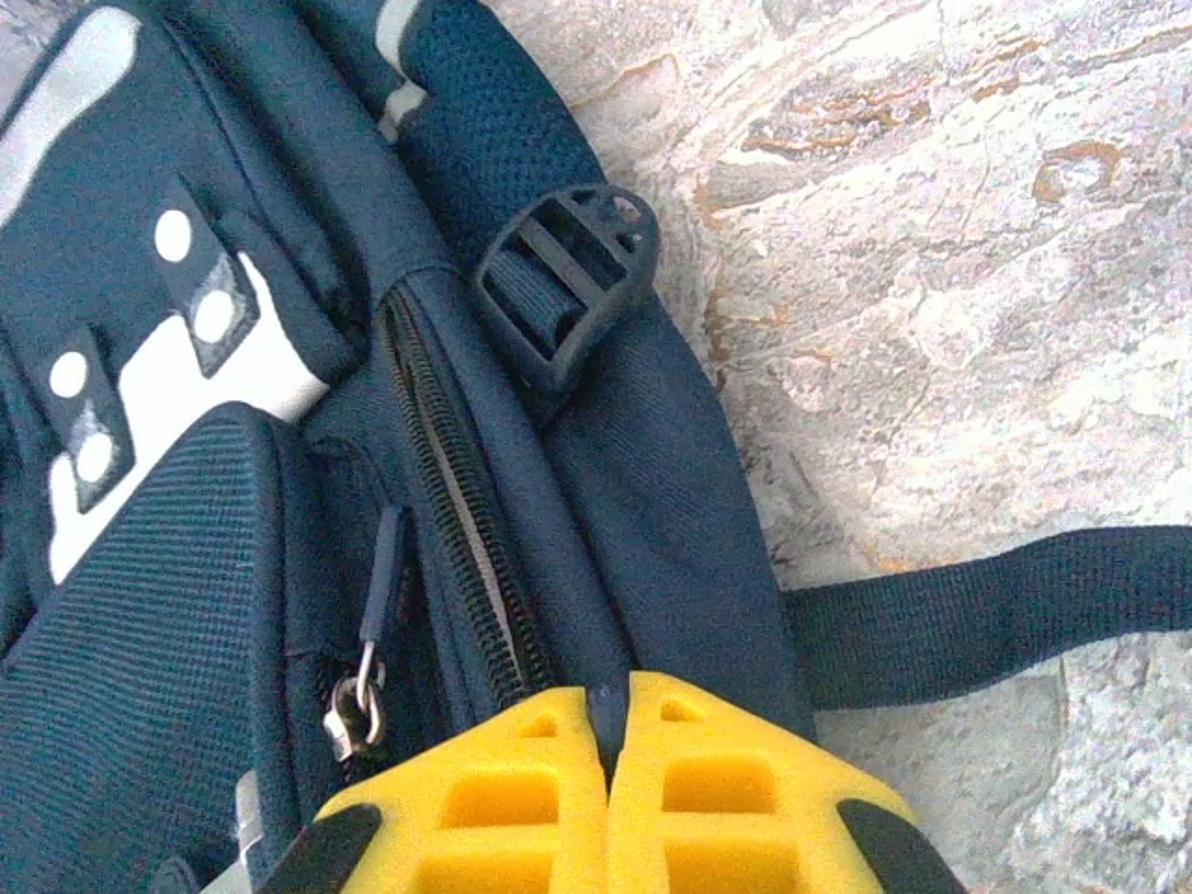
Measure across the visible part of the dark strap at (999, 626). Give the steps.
Physical span ≈ 2.0 cm
Opposite edges: (986, 559), (1010, 676)
Span in pixels = √((1010 − 986)² + (676 − 559)²) = 119 px
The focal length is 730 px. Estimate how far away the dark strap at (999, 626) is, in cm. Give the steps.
Distance = focal length × physical span / span in pixels = 730 × 2.0 / 119 = 12.3 cm
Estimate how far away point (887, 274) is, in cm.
15.4
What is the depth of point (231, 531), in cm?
14.7
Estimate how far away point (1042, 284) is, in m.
0.138
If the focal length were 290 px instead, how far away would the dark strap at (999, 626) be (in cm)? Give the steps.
Distance = focal length × physical span / span in pixels = 290 × 2.0 / 119 = 4.9 cm
